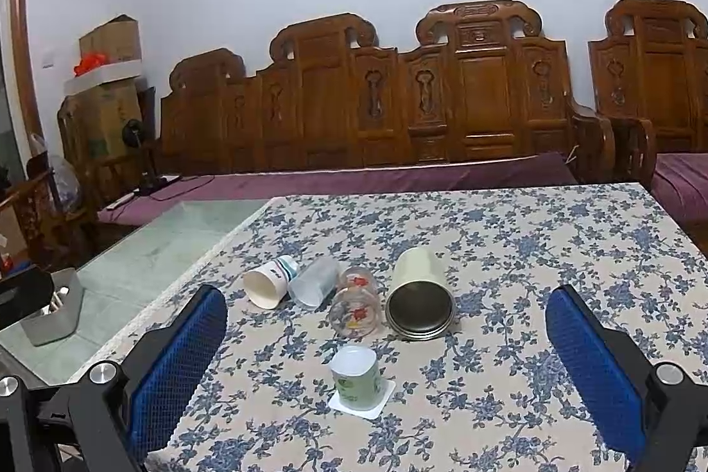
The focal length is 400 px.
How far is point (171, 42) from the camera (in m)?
1.961
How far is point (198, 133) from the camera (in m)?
1.963
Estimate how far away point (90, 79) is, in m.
1.677
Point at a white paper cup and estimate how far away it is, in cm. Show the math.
Position in the image: (265, 284)
Edges: (265, 263), (281, 299)
Apparent span = √((281 − 265)² + (299 − 263)²) = 39 px
True span ≈ 6.2 cm
Distance from the camera = focal length × true span / apparent span = 400 × 6.2 / 39 = 63.6 cm
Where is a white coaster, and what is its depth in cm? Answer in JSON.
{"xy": [389, 383], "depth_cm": 42.4}
